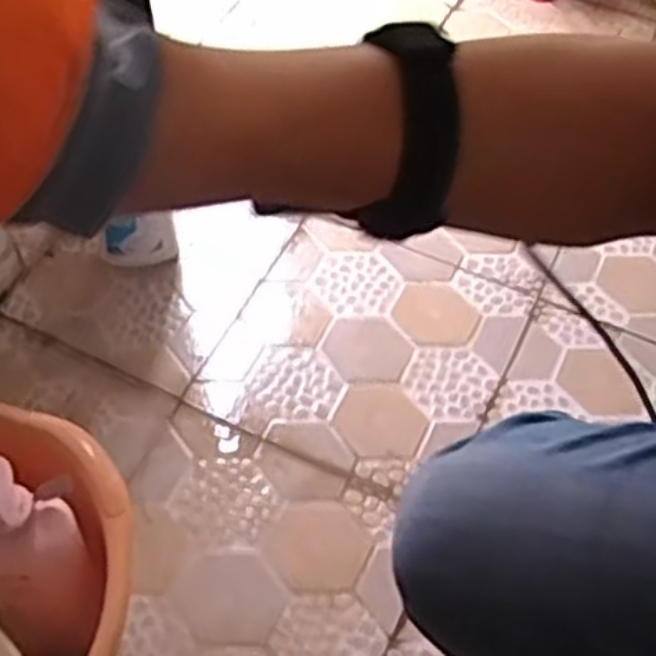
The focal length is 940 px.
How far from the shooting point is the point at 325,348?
1.11 meters

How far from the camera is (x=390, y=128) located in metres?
0.33

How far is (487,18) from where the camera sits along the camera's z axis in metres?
1.40

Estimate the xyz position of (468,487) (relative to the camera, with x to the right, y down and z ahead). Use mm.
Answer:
(82, 91, 561)

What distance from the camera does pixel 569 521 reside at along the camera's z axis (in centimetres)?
53.9

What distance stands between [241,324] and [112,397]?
6.64 inches

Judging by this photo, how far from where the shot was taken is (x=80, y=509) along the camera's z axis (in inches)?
30.17

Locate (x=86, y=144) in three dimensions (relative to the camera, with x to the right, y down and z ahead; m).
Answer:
(-0.073, -0.056, 0.284)

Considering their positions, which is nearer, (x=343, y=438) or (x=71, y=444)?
(x=71, y=444)

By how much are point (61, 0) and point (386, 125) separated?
0.12 m

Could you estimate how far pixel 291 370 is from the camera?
109.0 centimetres

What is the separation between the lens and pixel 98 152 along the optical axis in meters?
0.29

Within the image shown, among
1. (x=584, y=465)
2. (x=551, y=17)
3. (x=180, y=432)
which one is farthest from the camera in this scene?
(x=551, y=17)

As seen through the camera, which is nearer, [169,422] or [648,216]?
[648,216]

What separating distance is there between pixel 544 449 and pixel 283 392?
51.2 cm

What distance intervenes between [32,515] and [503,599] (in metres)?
0.36

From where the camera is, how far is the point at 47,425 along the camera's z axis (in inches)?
32.46

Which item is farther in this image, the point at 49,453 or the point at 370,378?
the point at 370,378

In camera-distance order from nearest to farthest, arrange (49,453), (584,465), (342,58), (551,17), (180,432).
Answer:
1. (342,58)
2. (584,465)
3. (49,453)
4. (180,432)
5. (551,17)

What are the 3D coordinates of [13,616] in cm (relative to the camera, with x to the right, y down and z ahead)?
(-24.8, 22.4, 78.5)

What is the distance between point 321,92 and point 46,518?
513 mm

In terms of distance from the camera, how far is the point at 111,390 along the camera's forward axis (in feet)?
3.43

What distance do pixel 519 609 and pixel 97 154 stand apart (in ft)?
1.24
